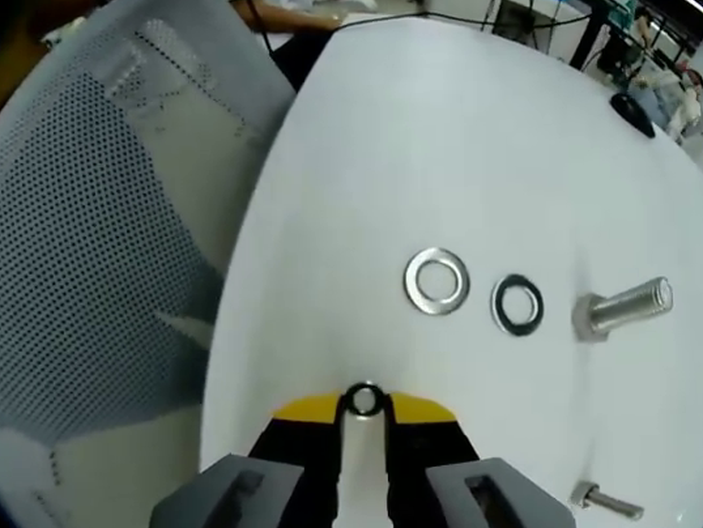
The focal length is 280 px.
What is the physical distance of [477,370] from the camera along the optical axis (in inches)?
4.74

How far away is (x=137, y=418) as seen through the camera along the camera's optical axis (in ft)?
0.332

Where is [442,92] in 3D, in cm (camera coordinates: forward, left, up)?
(19.6, -7.7, 14.8)

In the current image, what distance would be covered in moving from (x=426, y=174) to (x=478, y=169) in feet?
0.127

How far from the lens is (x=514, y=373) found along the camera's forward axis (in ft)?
0.387

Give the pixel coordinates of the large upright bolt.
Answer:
(621, 309)

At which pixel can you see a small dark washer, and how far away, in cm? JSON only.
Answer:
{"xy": [363, 401], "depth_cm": 11.8}

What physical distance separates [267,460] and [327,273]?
0.310 feet

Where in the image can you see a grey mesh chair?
(73, 214)

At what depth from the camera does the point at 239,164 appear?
0.174 m

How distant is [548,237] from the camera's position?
0.145 meters

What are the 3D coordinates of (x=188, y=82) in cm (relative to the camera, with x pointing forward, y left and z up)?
(12.1, 9.9, 11.1)

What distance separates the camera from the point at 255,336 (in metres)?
0.131

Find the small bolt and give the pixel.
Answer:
(605,501)

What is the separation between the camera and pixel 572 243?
14.3 cm

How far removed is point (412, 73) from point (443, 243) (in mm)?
175

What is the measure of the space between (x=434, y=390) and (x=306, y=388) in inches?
2.41

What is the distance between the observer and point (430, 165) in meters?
0.165

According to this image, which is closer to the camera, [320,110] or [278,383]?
[278,383]

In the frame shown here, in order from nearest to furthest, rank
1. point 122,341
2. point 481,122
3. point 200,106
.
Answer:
point 122,341, point 200,106, point 481,122

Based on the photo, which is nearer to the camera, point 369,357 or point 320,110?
point 369,357

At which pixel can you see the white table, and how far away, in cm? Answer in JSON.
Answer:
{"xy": [359, 149], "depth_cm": 17.1}
